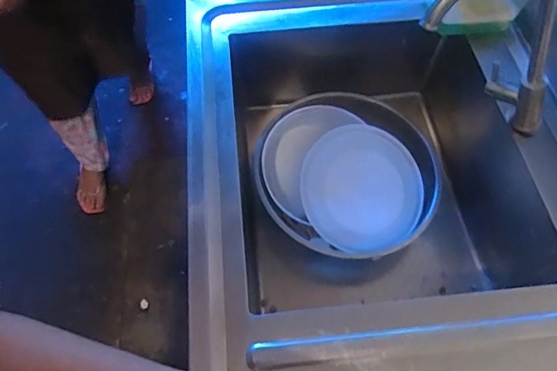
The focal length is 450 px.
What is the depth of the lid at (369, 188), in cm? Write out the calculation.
Opposite edges: (361, 124), (361, 253)
Real span: about 21.5 cm
Span in pixels = 253 - 124 = 129 px
Depth = focal length * real span / span in pixels = 450 * 21.5 / 129 = 75.0 cm
